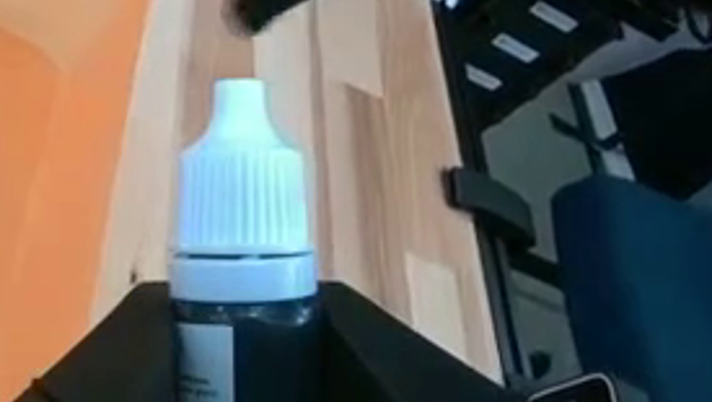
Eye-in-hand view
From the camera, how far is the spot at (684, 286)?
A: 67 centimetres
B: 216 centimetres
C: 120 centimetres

C

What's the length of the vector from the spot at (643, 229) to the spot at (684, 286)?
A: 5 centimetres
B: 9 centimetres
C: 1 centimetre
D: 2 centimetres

B

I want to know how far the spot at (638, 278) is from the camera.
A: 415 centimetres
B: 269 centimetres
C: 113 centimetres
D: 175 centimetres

C

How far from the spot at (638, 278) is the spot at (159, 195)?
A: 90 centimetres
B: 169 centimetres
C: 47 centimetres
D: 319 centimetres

A

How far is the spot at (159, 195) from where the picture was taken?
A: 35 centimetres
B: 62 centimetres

A

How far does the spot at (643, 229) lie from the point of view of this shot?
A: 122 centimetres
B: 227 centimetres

A

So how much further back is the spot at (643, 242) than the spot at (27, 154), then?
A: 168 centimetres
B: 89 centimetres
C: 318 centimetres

B

